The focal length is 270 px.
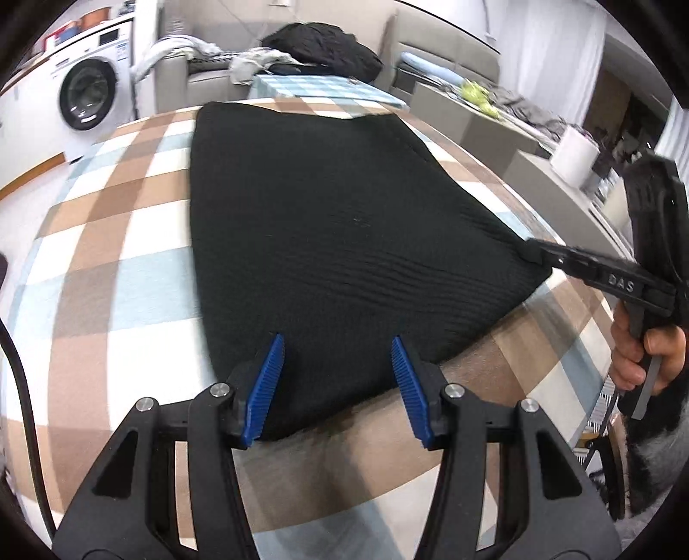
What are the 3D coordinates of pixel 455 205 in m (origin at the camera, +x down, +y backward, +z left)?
(-0.070, -0.240, -0.118)

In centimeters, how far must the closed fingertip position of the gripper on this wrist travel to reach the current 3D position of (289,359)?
2.5

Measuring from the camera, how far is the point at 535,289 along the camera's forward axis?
189 mm

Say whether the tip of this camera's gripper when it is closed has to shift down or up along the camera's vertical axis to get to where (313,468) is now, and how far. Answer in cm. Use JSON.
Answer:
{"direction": "down", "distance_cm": 6.2}

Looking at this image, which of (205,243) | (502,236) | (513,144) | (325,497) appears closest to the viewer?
(325,497)

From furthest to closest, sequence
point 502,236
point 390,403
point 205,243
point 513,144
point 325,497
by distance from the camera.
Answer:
point 513,144 > point 502,236 > point 205,243 > point 390,403 > point 325,497

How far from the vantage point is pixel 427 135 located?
462 mm

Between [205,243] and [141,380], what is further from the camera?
[205,243]

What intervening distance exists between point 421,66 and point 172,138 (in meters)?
2.90

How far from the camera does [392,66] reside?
7.449 ft

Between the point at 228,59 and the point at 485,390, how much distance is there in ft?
6.08

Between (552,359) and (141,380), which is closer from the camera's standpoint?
(141,380)

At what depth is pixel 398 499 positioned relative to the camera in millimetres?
100

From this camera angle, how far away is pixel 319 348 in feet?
0.45

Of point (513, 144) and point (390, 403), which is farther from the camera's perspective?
point (513, 144)

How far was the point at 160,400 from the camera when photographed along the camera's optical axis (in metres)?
0.11

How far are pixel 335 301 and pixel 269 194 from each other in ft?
0.36

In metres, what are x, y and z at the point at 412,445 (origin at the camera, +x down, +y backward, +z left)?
(0.094, -0.122, -0.042)

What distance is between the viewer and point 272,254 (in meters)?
0.17

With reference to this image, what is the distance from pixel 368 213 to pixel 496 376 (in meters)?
0.16

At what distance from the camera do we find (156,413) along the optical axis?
5.9cm

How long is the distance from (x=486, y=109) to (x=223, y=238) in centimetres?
104.2

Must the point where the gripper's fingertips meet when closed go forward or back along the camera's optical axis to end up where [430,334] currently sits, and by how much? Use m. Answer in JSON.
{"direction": "forward", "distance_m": 0.023}

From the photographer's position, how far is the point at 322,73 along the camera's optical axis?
1.28 metres

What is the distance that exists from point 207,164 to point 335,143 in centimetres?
14.5

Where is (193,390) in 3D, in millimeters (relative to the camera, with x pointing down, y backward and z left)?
(63, -120, 78)

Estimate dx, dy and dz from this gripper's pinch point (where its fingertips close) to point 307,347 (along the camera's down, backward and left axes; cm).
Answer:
(0.3, -0.6, 1.5)
